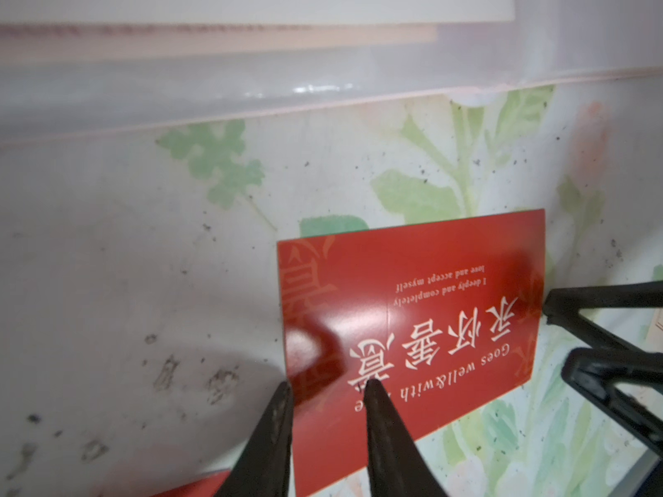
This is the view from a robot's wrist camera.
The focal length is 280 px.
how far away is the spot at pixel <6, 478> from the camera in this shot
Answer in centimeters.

7.0 centimeters or so.

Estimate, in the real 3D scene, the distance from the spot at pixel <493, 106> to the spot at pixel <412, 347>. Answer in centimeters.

I'd say 10.4 centimeters.

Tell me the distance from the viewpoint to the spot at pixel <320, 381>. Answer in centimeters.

About 10.2 centimeters.

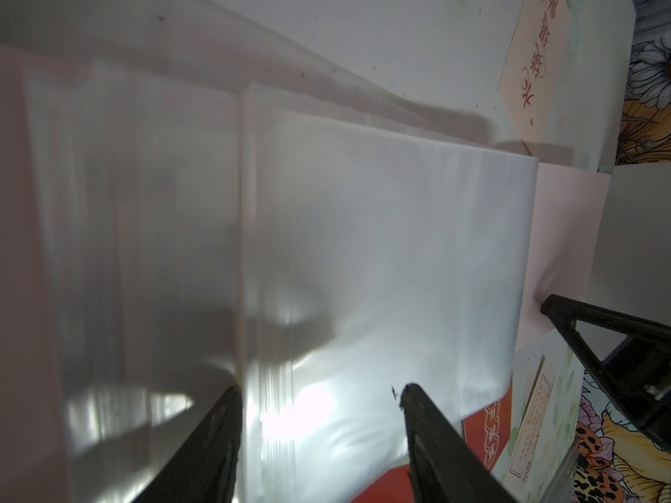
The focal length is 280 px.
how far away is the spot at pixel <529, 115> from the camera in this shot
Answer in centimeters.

23.7 centimeters or so.

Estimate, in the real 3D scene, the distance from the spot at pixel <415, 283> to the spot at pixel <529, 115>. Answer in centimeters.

I'd say 19.9 centimeters.

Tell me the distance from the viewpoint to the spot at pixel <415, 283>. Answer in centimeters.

About 13.9 centimeters.

